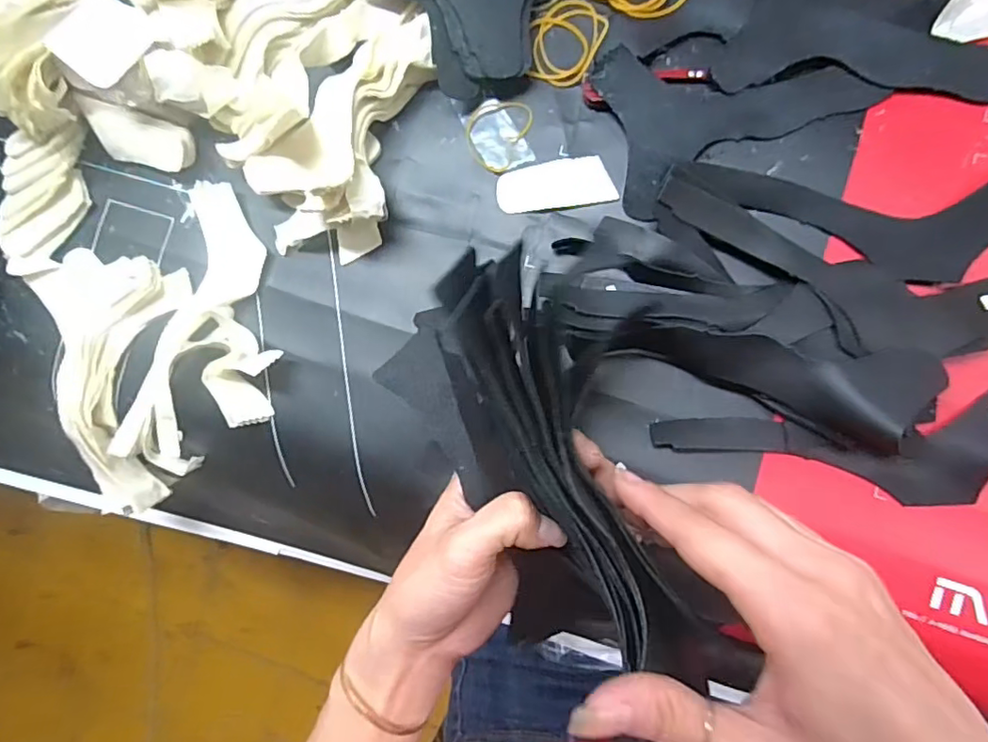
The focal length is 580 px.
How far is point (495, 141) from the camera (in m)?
0.349
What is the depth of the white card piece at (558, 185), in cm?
34.4
